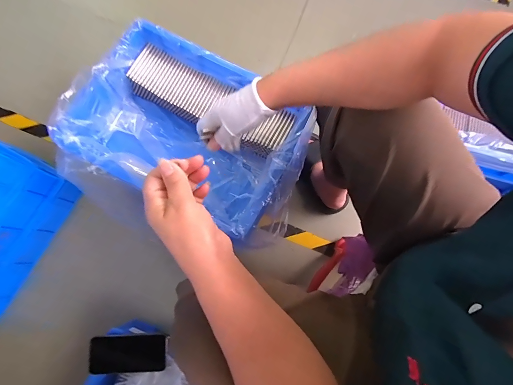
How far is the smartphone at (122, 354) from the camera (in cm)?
61.5
